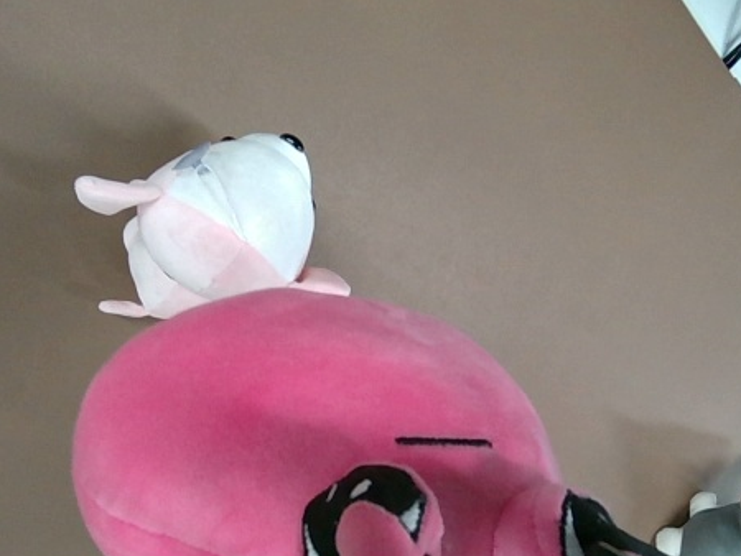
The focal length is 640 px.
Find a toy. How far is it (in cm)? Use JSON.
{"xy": [307, 418], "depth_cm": 20.0}
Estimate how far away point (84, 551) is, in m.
0.55
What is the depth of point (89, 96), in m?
0.45
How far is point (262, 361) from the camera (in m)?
0.20
